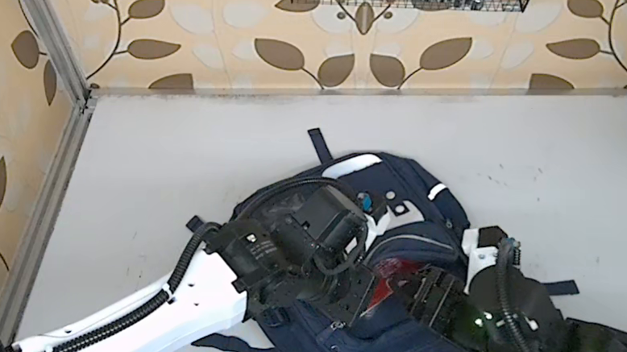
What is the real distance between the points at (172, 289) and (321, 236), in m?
0.154
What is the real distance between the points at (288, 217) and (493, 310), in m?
0.217
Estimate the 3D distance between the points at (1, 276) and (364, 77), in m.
0.771
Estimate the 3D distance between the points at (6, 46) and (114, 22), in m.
0.195
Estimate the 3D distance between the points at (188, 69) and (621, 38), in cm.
86.4
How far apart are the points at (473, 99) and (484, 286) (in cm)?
70.3
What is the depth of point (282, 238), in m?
0.596
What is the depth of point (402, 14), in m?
1.125
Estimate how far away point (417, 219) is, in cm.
94.1
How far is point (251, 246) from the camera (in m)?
0.547
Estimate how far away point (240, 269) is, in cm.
52.7
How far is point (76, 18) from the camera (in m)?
1.141
